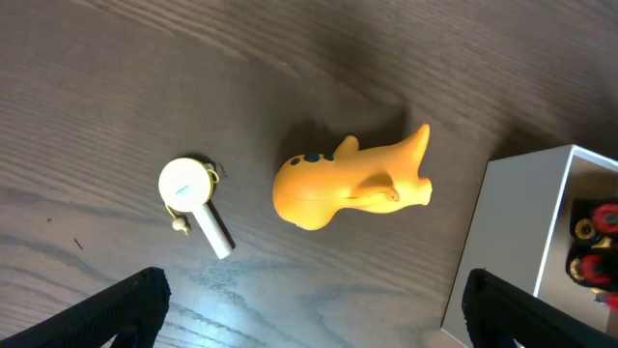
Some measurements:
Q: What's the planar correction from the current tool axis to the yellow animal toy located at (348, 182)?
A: It's 0.030 meters to the right and 0.046 meters down in the gripper's frame.
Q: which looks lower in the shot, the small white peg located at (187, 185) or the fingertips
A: The fingertips are lower in the shot.
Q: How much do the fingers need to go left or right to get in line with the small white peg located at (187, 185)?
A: Around 0.115 meters to the left.
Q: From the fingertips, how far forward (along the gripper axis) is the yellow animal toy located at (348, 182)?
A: The yellow animal toy located at (348, 182): 0.157 meters.
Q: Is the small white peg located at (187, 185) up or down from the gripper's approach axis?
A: In the tool frame, pointing straight at the small white peg located at (187, 185) requires the gripper to move down.
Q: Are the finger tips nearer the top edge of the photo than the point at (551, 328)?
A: Yes.
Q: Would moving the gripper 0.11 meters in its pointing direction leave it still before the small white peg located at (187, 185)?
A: Yes
